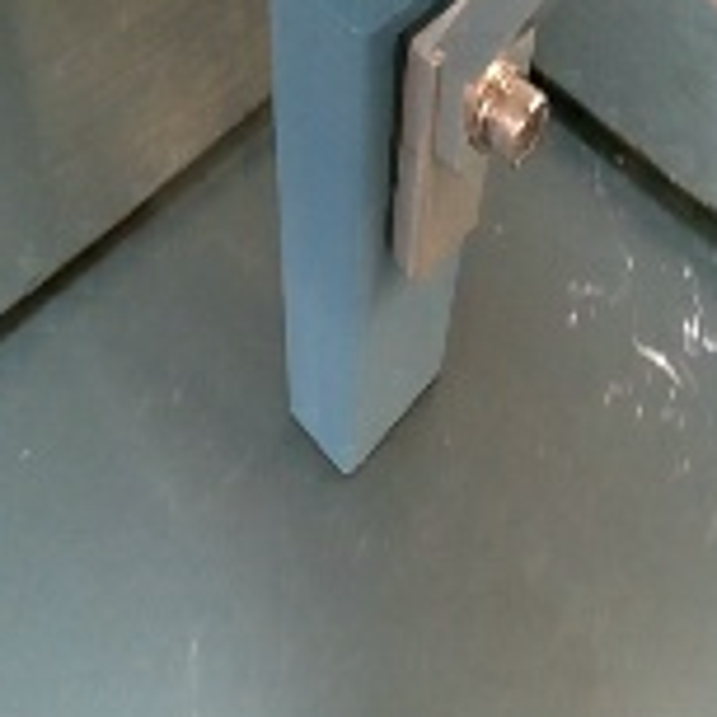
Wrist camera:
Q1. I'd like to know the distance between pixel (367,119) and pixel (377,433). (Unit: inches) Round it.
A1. Straight line: 3 in.

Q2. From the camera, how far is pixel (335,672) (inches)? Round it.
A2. Close to 7 in.

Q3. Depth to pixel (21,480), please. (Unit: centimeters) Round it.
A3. Around 19 cm.

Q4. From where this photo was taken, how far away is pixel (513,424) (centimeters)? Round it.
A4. Maybe 20 cm.

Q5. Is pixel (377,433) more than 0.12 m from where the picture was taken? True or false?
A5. true

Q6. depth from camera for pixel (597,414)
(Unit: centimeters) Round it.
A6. It's about 20 cm away.

